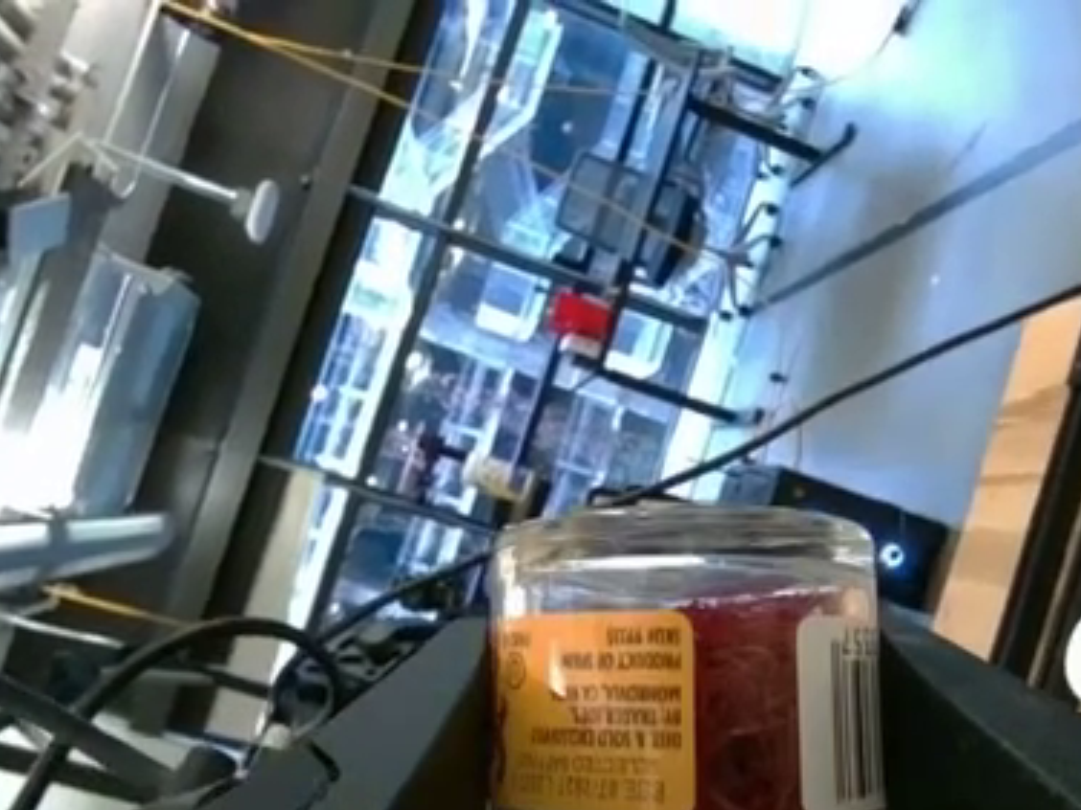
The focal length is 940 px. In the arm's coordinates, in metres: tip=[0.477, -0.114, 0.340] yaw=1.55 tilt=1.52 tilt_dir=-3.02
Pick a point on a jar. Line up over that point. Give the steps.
Jar: pixel (688, 705)
Where the gripper would land: right of the picture
Offset right in the picture ~ 0.012 m, after correcting for the viewing angle (in raw pixels, the point is left of the landing spot)
Offset up in the picture ~ -0.023 m
Picture right, in the arm's axes = (cos(yaw), sin(yaw)) = (cos(1.55), sin(1.55)) = (0.021, 1.000)
Picture up, in the arm's axes = (-sin(yaw), cos(yaw)) = (-1.000, 0.021)
Move = offset right * picture right + offset up * picture up = 0.012 * (0.021, 1.000) + (-0.023) * (-1.000, 0.021) = (0.023, 0.012) m
Goal = tip + move = (0.477, -0.114) + (0.023, 0.012) = (0.500, -0.102) m
Length of the move = sqrt(0.023**2 + 0.012**2) = 0.026 m
Already lined up (within 0.02 m)? 0.026 >= 0.02, so no
